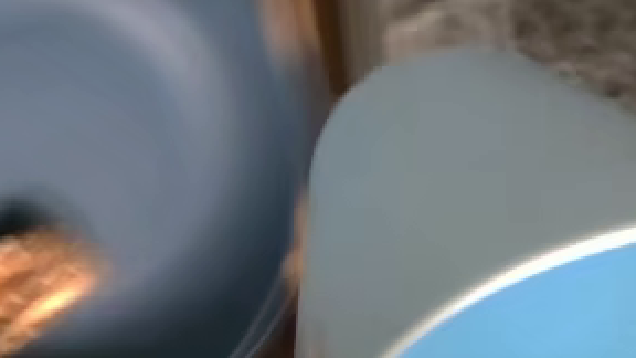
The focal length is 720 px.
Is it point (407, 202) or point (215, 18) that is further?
point (215, 18)

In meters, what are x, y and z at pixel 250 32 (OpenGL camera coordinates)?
(-0.029, 0.064, -0.309)

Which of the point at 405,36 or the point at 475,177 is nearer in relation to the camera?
the point at 475,177

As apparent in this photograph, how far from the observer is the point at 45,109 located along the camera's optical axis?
291mm

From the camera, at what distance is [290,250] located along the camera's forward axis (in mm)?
317

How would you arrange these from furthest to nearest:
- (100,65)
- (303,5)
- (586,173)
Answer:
(303,5)
(100,65)
(586,173)

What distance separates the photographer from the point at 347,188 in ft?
0.36

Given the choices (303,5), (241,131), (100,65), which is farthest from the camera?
(303,5)

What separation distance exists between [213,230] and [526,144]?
0.25 metres

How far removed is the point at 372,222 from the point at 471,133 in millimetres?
20

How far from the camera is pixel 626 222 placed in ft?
0.23

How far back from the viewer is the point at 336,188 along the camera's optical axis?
114 mm

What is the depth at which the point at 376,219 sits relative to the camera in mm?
95

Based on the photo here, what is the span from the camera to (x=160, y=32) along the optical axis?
12.25 inches

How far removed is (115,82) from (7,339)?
0.374ft

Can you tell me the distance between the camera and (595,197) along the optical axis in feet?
0.25

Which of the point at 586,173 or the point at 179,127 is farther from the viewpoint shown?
the point at 179,127

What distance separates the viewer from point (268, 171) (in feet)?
1.07

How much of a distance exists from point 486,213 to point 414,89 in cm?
4.9

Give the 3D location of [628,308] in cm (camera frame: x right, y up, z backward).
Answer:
(5.5, -2.3, -12.9)

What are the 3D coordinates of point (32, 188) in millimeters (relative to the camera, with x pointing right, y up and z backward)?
(-117, -4, -289)

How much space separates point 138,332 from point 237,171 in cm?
8.3
